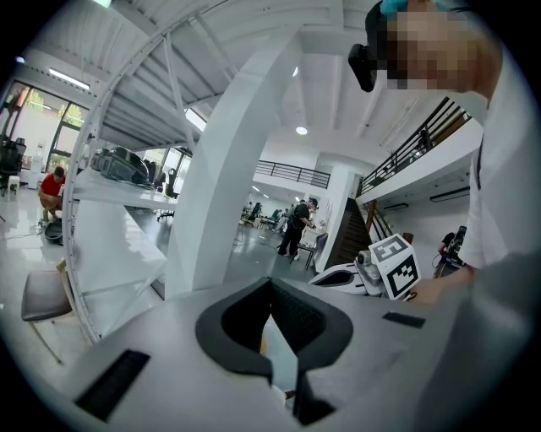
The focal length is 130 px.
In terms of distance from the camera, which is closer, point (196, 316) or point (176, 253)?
point (196, 316)

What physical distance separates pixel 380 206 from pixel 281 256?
4.05 m

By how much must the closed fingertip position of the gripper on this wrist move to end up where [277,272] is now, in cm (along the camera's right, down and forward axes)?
(11.8, 91.4, 193.3)

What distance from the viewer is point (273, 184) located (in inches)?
254.49

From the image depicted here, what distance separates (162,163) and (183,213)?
5713 mm

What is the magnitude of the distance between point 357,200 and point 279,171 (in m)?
4.01

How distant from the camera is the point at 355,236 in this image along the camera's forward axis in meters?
3.07

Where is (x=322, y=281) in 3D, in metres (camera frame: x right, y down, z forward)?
(0.103, 0.130, 0.225)

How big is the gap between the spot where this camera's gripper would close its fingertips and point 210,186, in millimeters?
457

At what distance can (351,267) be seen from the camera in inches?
8.74

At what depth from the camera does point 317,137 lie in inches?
232.57

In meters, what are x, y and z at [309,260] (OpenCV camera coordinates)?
(0.803, 0.905, 2.449)

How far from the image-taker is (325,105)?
170.17 inches

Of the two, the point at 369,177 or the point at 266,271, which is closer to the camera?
the point at 266,271

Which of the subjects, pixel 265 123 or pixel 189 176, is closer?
pixel 189 176

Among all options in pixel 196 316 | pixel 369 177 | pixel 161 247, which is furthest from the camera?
pixel 369 177

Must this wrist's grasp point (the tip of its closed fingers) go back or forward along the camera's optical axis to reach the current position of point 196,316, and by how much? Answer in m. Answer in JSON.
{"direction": "back", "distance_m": 0.061}

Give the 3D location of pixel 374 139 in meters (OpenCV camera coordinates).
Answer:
(5.343, -3.945, 4.905)

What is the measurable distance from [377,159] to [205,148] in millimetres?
7678

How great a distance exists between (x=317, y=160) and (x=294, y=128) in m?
2.34

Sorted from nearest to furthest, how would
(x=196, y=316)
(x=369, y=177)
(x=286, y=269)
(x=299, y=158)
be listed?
(x=196, y=316), (x=286, y=269), (x=369, y=177), (x=299, y=158)

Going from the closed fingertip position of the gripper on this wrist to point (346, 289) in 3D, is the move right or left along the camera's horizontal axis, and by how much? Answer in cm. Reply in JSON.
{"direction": "right", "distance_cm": 11.9}

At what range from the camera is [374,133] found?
4515 mm

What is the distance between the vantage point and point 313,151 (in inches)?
235.88

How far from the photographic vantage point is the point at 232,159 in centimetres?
48.5

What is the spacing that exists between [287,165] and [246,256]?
17.632 ft

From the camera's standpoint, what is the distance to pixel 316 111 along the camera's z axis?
4830mm
